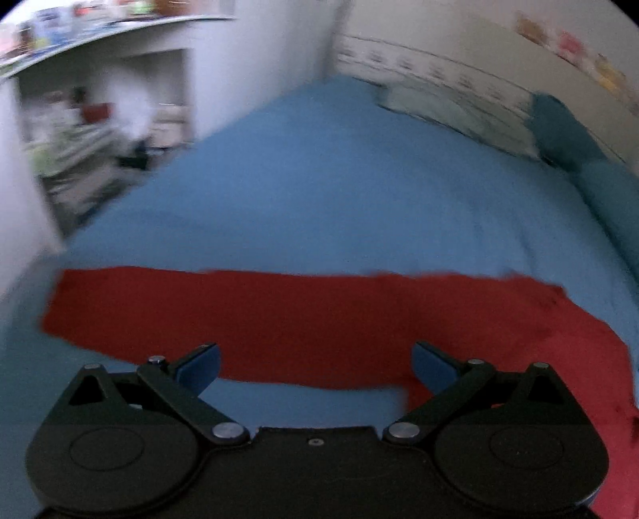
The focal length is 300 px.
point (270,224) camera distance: 0.394 meters.
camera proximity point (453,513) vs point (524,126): Point (453,513).
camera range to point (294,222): 0.404 meters.
